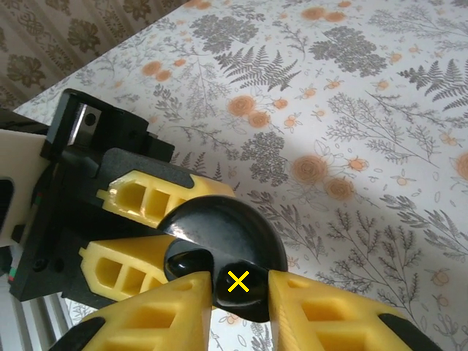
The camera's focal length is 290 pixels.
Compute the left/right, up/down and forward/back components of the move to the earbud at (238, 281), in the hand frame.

Left 0.1 cm, up 0.2 cm and back 0.1 cm.

